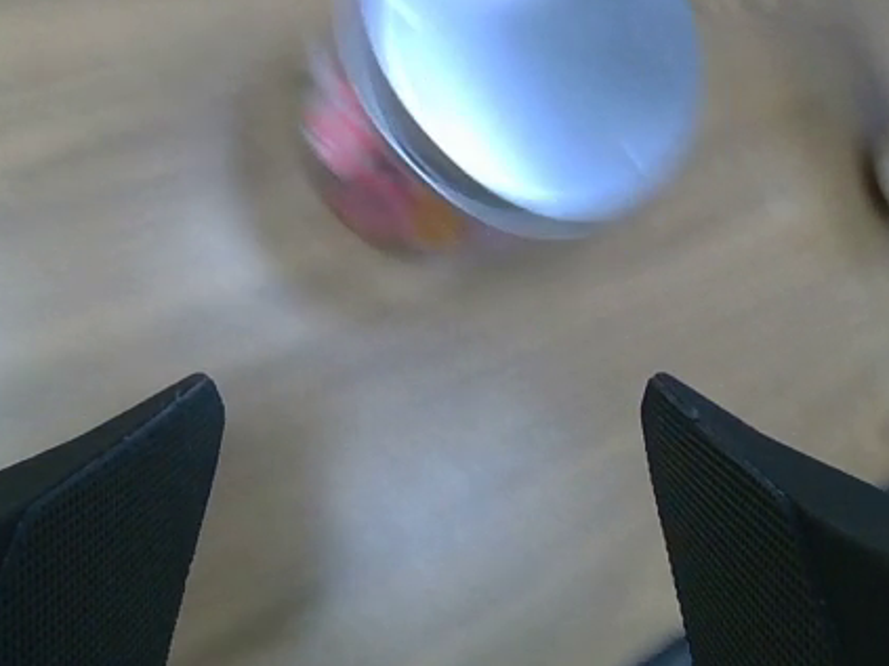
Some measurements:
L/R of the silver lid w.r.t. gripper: right
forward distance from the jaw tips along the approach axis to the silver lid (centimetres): 7.6
